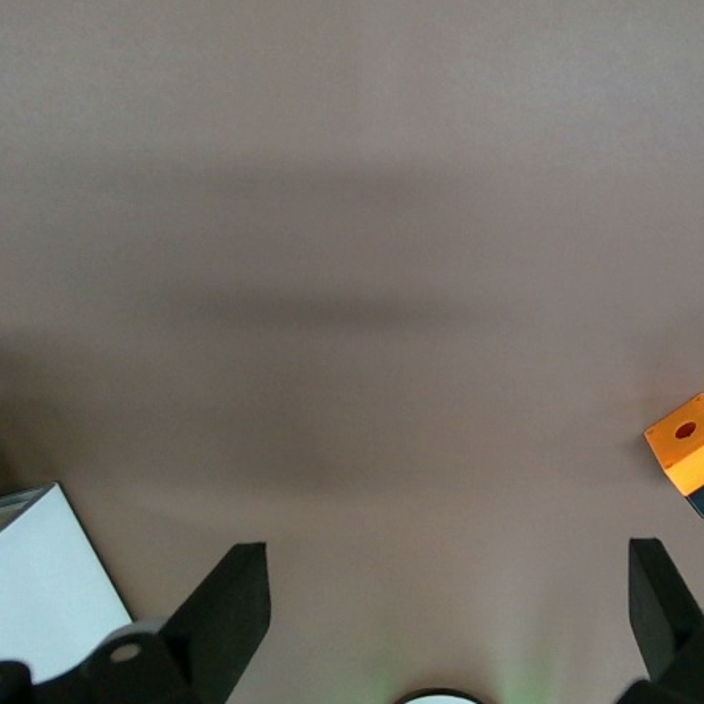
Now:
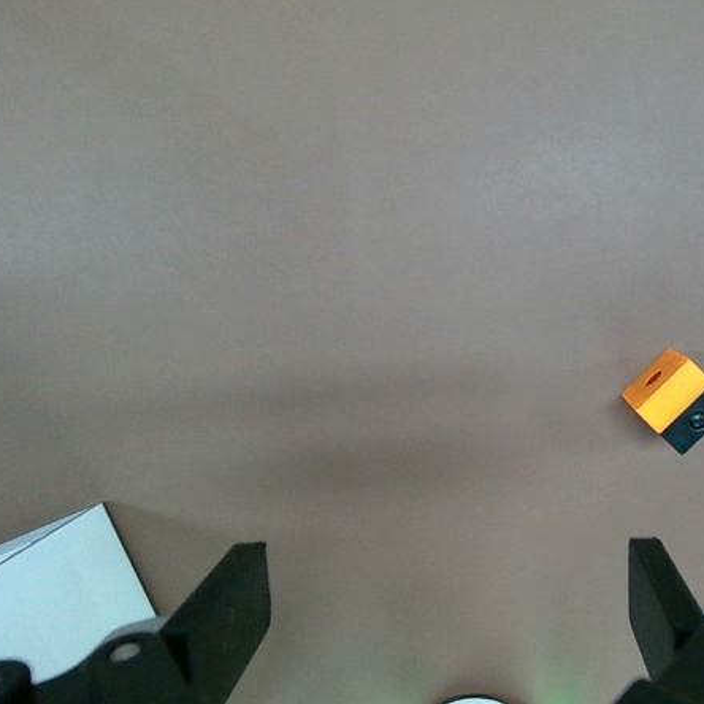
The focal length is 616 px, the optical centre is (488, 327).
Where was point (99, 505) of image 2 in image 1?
[54, 487]
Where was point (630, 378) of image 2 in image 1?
[656, 417]
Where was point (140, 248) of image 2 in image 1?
[104, 211]
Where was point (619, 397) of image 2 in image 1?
[641, 435]
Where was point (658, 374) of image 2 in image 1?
[691, 428]
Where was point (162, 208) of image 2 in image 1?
[133, 166]
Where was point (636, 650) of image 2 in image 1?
[611, 666]
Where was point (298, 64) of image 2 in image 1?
[316, 3]
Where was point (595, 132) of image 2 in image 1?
[670, 143]
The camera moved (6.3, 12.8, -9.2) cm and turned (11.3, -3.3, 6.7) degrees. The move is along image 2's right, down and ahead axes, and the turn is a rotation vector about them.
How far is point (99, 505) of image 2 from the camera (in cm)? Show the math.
Same point in image 1: (54, 487)
Lens distortion: small
Corrected for the turn = (54, 487) rotated by (-11.3, 3.3, -6.7) degrees = (102, 668)
Parallax in y = 668 - 505 = 163 px
Pixels from centre = 668 - 327 = 341 px
Depth = (focal length * move down - pixels from centre * move ahead) / parallax = (616 * 12.8 - 341 * (-9.2)) / 163 = (7884.8 - (-3137.2)) / 163 = 11022 / 163 = 67.6 cm
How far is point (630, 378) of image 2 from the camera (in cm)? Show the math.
Same point in image 1: (656, 417)
Lens distortion: small
Corrected for the turn = (656, 417) rotated by (-11.3, 3.3, -6.7) degrees = (721, 525)
Parallax in y = 525 - 378 = 147 px
Pixels from centre = 525 - 327 = 198 px
Depth = (focal length * move down - pixels from centre * move ahead) / parallax = (616 * 12.8 - 198 * (-9.2)) / 147 = (7884.8 - (-1821.6)) / 147 = 9706.4 / 147 = 66.0 cm
